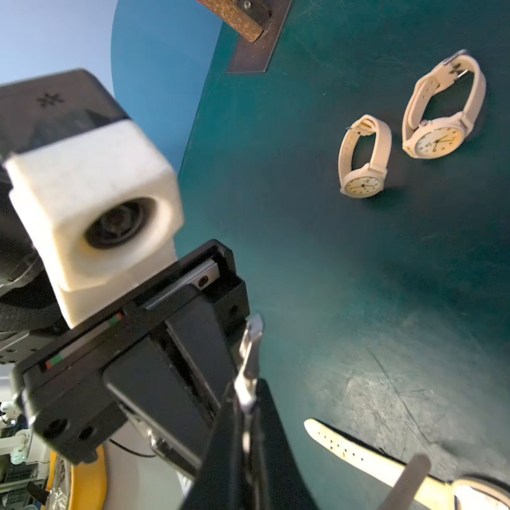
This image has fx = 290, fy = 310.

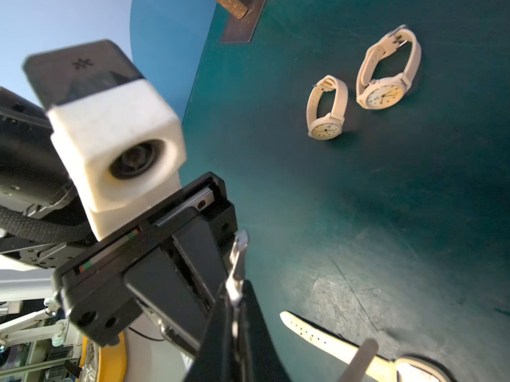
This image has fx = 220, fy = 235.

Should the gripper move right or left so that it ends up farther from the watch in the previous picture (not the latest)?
left
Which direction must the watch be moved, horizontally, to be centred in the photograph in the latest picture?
left
